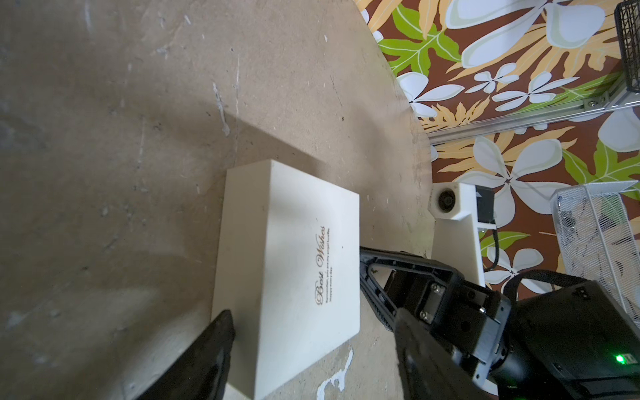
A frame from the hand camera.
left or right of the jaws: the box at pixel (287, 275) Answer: left
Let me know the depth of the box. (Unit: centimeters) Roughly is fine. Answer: around 10 centimetres
